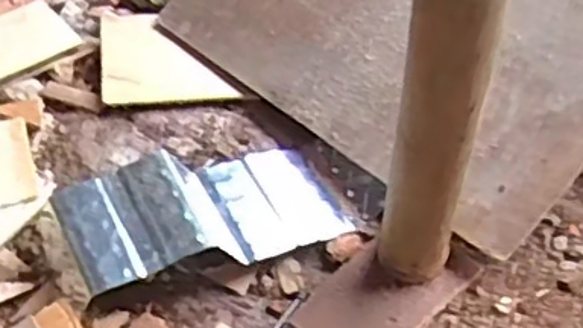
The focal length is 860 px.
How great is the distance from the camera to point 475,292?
2.866 ft

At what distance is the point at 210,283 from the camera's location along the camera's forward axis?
2.789 ft

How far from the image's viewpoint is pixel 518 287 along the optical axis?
0.87 meters

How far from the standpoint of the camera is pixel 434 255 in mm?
838

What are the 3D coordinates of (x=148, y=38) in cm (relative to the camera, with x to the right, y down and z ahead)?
(-17.4, -15.2, 103.9)

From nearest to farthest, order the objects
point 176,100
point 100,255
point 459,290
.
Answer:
point 100,255 < point 459,290 < point 176,100

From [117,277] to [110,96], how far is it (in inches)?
11.50

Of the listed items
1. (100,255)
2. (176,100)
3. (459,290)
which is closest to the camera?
(100,255)

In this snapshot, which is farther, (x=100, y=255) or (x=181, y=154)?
(x=181, y=154)

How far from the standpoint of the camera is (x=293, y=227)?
2.969 feet

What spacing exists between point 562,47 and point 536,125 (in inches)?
3.61

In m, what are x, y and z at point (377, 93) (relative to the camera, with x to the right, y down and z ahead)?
(0.094, -0.077, 0.953)

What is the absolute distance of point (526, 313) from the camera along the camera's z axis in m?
0.85

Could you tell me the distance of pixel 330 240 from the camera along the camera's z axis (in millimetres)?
892

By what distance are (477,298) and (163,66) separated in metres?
0.45

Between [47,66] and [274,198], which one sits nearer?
[274,198]

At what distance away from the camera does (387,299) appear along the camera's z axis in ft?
2.80

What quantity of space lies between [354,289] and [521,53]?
30.8 cm

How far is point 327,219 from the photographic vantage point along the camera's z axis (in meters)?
0.93

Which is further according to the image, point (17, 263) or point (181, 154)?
point (181, 154)

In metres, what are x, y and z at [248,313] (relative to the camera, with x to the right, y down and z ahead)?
(-0.043, 0.149, 0.852)

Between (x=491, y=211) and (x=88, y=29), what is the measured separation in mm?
559

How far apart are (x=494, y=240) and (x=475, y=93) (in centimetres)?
25.5
